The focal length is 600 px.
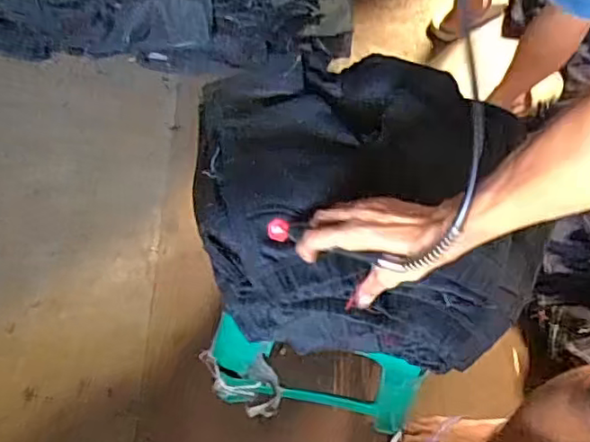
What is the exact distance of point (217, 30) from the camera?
124.7cm

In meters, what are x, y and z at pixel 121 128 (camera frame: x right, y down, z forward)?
(-0.413, -0.220, 1.427)

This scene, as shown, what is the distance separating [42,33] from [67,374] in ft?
2.718

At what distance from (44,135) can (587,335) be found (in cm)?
125.8

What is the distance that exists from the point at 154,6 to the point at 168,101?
1.103 feet

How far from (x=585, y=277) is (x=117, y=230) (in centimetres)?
97.6

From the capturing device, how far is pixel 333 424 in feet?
3.793

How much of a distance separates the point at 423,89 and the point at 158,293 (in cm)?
71.6

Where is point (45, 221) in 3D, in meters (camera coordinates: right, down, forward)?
(-0.557, 0.001, 1.331)

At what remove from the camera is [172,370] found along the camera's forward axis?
46.76 inches

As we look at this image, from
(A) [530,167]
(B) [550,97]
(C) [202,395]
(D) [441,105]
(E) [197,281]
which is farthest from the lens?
(B) [550,97]

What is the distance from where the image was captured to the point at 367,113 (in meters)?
0.784

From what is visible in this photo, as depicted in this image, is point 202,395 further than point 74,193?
No

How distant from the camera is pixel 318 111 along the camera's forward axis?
795mm

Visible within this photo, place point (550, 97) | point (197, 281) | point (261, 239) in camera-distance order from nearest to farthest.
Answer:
point (261, 239), point (197, 281), point (550, 97)

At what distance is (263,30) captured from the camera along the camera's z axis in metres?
1.270

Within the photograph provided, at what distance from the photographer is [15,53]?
1526 millimetres

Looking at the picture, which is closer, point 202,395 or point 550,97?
point 202,395

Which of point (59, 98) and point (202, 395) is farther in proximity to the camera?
point (59, 98)

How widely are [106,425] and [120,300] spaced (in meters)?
0.252

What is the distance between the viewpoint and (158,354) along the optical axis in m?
1.205

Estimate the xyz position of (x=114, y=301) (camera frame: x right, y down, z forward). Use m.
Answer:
(-0.379, 0.169, 1.255)

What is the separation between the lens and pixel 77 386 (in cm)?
117.5
